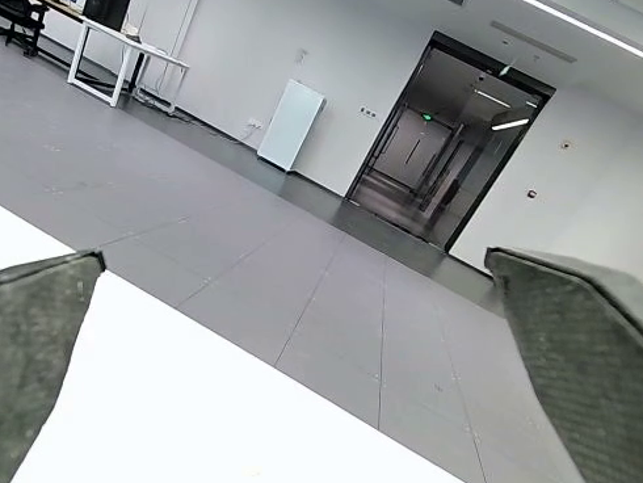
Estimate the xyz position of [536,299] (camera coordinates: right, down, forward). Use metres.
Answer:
(0.042, 0.011, 0.078)

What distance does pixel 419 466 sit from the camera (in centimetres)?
40.5

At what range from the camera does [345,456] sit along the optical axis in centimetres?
37.1

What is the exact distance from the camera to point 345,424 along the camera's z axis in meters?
0.41

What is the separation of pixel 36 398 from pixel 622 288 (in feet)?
0.34

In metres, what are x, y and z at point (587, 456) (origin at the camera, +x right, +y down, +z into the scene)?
(0.044, 0.036, 0.067)

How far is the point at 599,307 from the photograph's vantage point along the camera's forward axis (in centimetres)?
6.3

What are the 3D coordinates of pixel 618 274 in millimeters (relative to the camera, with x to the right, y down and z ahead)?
(50, 6, 68)

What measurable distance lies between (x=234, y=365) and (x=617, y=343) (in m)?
0.39

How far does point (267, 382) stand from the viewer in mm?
406

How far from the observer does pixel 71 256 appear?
0.08 metres

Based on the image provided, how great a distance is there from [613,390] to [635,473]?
1.1 cm

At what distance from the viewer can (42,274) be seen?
0.07 meters

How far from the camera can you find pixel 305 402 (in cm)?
40.6

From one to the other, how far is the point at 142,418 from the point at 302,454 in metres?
0.14

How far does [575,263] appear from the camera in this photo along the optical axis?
0.240ft

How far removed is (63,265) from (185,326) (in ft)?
1.19

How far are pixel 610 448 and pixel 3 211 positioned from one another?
564 millimetres
